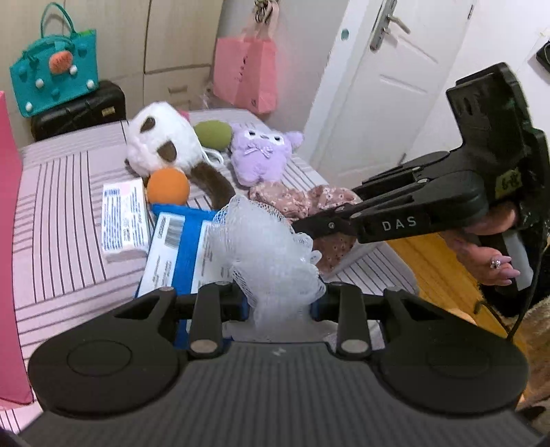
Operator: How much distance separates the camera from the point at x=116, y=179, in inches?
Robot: 9.3 inches
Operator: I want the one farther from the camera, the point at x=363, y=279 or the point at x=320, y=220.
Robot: the point at x=363, y=279
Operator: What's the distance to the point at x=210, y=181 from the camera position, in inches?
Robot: 9.8 inches
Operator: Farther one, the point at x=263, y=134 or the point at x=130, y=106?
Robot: the point at x=130, y=106
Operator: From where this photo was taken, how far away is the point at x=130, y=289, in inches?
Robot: 6.5 inches
